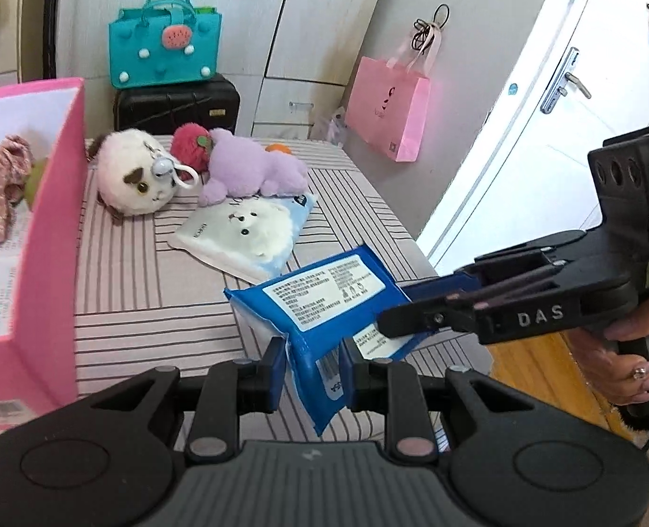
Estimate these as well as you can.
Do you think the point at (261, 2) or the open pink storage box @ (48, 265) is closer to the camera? the open pink storage box @ (48, 265)
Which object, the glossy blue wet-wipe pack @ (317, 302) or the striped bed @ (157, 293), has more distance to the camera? the striped bed
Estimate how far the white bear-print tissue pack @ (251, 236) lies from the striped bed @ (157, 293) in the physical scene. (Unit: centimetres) roughly 9.0 centimetres
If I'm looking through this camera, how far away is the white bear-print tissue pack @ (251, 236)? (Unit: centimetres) roughly 28.6 centimetres
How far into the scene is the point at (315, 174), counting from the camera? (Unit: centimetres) roughly 42.5 centimetres
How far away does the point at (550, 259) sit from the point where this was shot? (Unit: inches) roughly 6.7 inches
